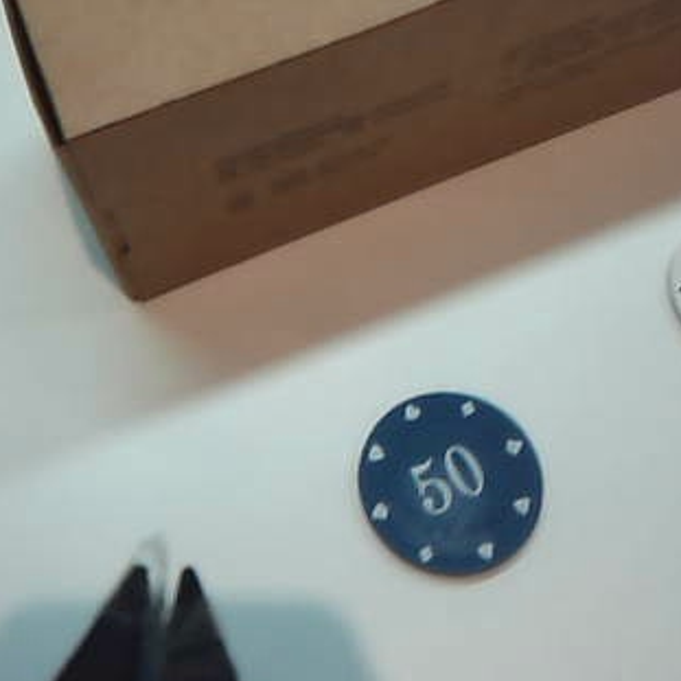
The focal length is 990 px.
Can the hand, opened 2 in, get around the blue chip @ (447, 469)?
yes
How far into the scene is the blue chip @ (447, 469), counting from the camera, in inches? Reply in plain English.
It's 8.4 in away.
